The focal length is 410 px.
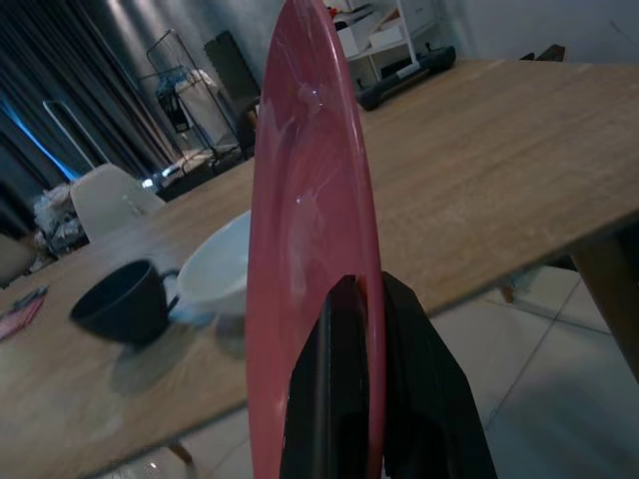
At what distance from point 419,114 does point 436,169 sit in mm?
218

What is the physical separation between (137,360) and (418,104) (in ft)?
1.82

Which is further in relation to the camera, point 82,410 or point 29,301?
point 29,301

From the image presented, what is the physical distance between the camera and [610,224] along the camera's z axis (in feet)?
0.90

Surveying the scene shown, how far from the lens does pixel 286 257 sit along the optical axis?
189 millimetres

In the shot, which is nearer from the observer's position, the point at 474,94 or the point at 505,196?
the point at 505,196

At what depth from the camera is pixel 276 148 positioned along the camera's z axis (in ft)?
0.62

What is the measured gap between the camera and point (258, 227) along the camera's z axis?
0.683 ft

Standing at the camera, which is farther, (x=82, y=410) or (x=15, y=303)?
(x=15, y=303)

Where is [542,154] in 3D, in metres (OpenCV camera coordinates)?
(0.205, -0.071, 0.374)

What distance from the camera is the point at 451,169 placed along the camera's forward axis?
1.403ft

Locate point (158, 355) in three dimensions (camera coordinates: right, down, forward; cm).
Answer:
(-15.8, 12.2, 39.3)

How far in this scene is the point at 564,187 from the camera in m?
0.32

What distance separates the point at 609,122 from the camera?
36.5cm

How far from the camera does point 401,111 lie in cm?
68.2

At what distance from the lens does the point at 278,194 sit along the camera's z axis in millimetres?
195

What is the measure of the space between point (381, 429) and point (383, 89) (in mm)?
765

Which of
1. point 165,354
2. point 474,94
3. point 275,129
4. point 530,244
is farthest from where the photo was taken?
point 474,94

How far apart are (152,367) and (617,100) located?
0.51 m

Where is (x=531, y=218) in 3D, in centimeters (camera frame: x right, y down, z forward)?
(16.0, -1.0, 30.7)

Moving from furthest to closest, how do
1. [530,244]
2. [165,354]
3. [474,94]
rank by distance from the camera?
[474,94], [165,354], [530,244]

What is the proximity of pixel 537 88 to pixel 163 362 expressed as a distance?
52.9 centimetres

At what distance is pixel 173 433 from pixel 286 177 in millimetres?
224
